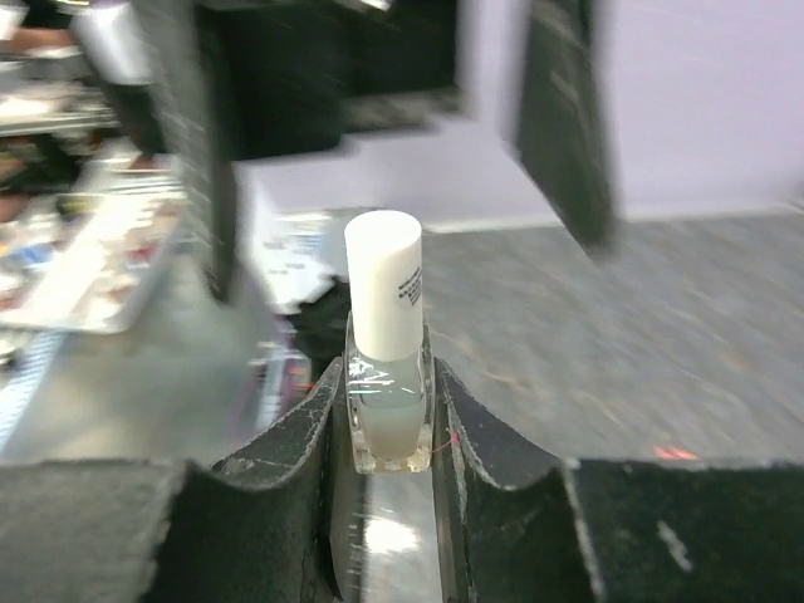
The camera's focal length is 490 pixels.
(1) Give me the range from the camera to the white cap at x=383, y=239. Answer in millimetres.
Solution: Maybe 96 millimetres.
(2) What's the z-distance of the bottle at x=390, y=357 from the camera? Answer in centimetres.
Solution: Depth: 11.0 centimetres.
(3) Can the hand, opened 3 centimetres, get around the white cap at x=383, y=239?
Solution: Yes
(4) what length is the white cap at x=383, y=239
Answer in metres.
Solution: I'd put the white cap at x=383, y=239 at 0.033 metres.
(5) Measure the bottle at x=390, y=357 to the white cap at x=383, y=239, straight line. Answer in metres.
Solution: Roughly 0.028 metres.
